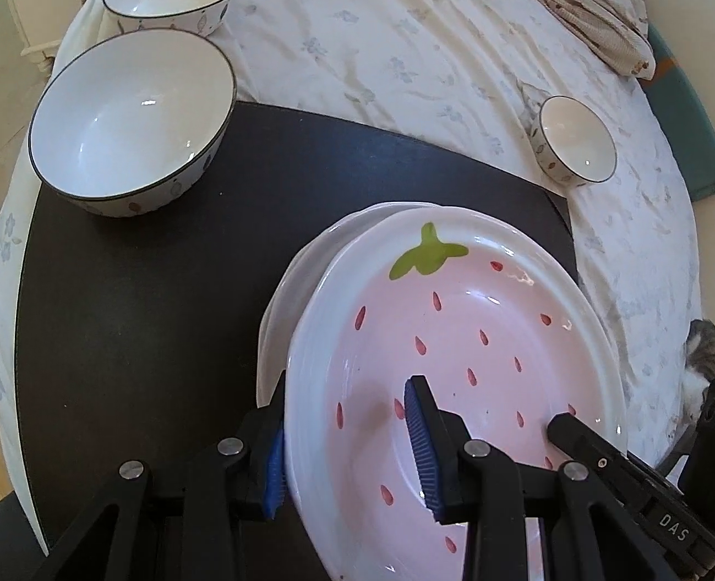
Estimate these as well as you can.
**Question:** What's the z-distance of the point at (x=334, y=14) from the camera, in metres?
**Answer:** Roughly 0.248 m.

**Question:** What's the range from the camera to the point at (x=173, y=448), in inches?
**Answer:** Roughly 6.1 in.

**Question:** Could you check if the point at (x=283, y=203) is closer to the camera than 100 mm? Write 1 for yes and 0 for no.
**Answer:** 0

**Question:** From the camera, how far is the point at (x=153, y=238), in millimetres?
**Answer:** Roughly 168 mm.

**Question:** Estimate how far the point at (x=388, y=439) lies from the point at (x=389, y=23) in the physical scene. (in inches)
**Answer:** Roughly 14.7 in.

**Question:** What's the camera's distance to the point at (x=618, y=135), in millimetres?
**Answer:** Roughly 458 mm.

